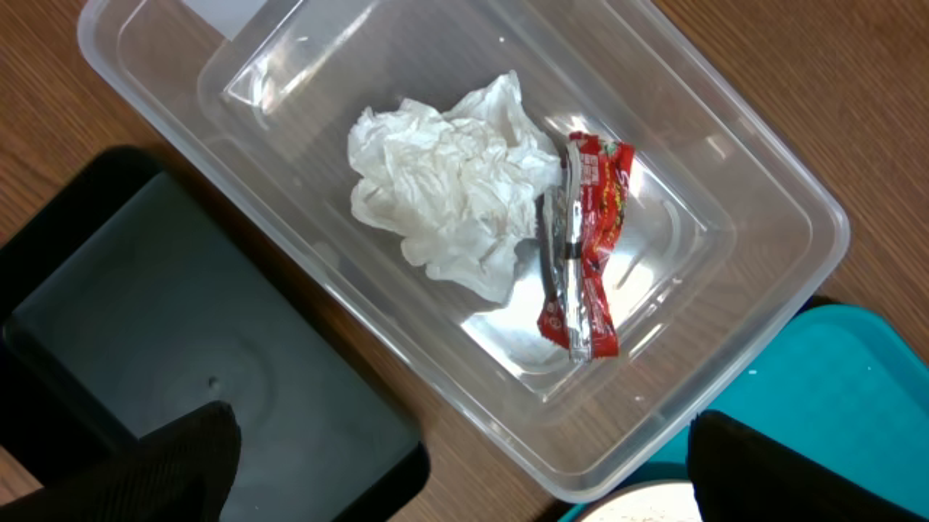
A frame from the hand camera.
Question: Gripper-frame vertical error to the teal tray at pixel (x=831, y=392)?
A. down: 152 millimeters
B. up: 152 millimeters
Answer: A

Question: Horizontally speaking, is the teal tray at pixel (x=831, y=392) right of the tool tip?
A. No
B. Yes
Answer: B

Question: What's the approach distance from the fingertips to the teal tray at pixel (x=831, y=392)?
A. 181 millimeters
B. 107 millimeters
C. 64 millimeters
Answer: A

